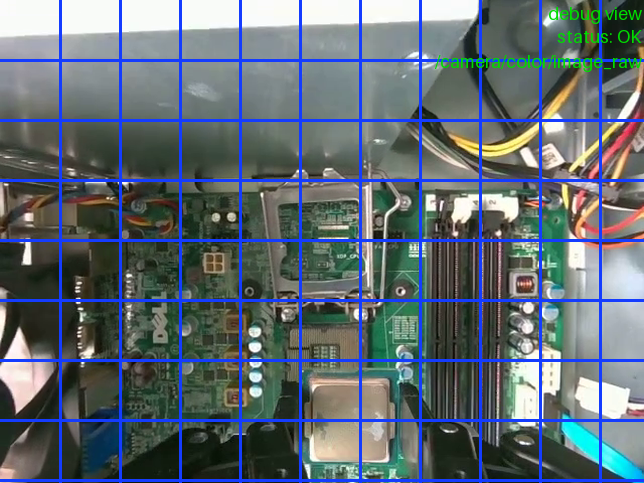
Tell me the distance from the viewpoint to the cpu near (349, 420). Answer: Approx. 151 mm
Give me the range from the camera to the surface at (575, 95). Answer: Approx. 198 mm
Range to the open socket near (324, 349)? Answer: Approx. 194 mm
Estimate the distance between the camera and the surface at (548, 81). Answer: Approx. 200 mm
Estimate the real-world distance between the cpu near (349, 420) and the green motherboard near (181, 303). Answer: Approx. 102 mm
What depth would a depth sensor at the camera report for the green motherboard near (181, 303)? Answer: Approx. 199 mm
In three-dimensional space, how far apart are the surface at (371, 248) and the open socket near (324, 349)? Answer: Approx. 56 mm
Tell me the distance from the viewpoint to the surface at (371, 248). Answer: Approx. 178 mm
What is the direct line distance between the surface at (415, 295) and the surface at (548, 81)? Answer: Approx. 128 mm
